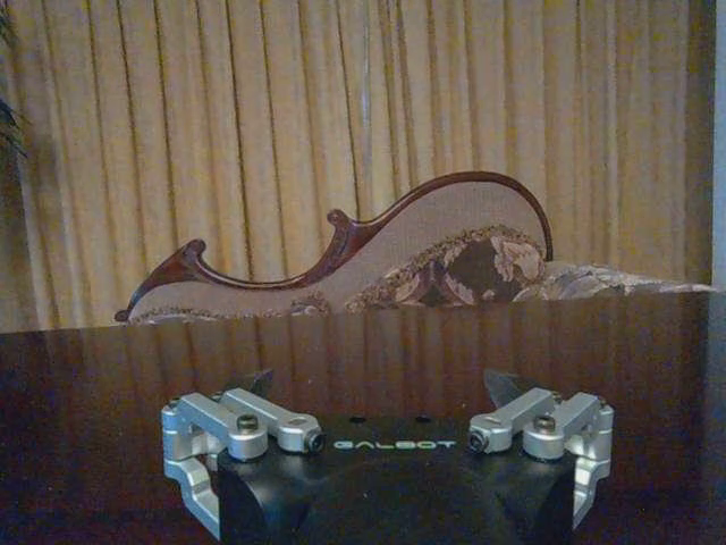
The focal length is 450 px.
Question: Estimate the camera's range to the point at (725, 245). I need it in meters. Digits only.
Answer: 1.750

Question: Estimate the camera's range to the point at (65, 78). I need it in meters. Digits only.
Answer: 2.159

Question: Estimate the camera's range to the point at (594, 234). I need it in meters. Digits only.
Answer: 2.224

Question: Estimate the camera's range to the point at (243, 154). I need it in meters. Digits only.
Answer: 2.187

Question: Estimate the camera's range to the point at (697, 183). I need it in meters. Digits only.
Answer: 2.147

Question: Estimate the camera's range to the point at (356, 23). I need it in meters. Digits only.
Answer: 2.108

